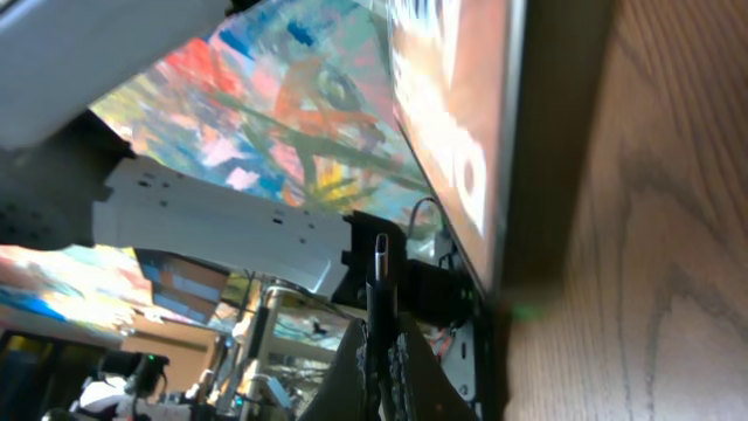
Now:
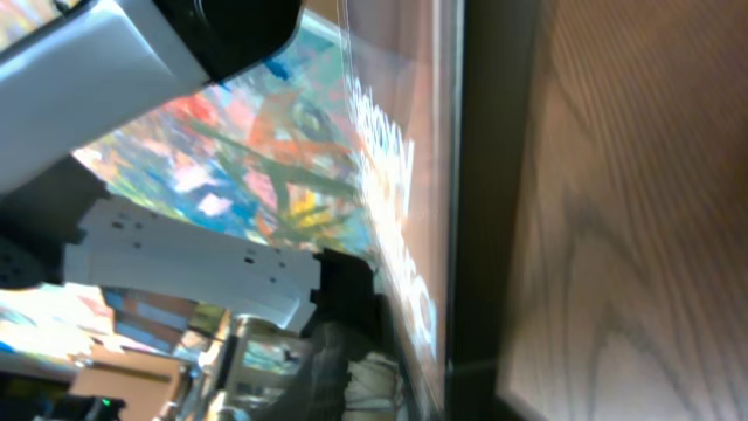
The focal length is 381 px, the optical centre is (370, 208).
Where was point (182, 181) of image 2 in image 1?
[210, 155]
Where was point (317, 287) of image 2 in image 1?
[348, 249]
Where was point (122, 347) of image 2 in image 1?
[161, 318]
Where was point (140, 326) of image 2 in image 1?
[177, 298]
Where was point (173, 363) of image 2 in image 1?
[209, 333]
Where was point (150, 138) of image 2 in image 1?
[177, 112]
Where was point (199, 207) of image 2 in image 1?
[227, 181]
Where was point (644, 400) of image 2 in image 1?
[718, 370]
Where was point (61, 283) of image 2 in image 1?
[92, 245]
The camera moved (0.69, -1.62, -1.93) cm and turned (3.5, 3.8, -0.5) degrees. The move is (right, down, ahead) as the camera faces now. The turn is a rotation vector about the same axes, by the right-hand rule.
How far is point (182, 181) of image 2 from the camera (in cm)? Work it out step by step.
Match in image 1: (210, 155)
Lens distortion: small
Corrected for the turn = (210, 155) rotated by (-3.5, -3.8, 0.5) degrees = (181, 176)
Disparity in y = 176 - 181 = -5 px, too small to triangulate
Depth ~ 116.5 cm
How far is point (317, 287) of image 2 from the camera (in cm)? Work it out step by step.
Match in image 1: (348, 249)
Lens distortion: small
Corrected for the turn = (348, 249) rotated by (-3.5, -3.8, 0.5) degrees = (322, 273)
Disparity in y = 273 - 287 = -14 px
Pixels from centre = 273 - 208 = 65 px
Depth = (focal length * move down - pixels from centre * move ahead) / disparity = (381 * (-1.62) - 65 * (-1.93)) / (-14) = (-617.22 - (-125.45)) / (-14) = -491.77 / (-14) = 35.1 cm
